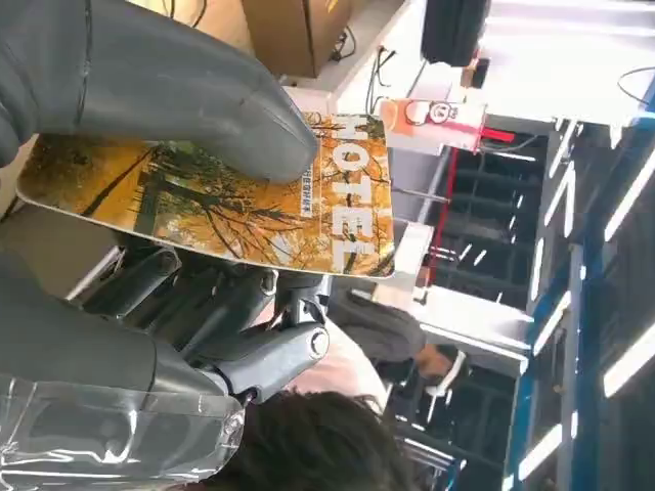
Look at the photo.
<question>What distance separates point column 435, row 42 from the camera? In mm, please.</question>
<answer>Approximately 1006 millimeters.</answer>
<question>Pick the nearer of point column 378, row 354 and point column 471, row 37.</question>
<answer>Point column 471, row 37 is closer.</answer>
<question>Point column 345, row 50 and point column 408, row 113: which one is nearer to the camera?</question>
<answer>Point column 408, row 113 is in front.</answer>
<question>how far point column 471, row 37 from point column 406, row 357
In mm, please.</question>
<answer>I'd say 1393 millimeters.</answer>
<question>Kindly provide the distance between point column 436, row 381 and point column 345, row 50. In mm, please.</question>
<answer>Close to 1504 millimeters.</answer>
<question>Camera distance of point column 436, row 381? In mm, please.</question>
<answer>Estimated at 1993 millimeters.</answer>
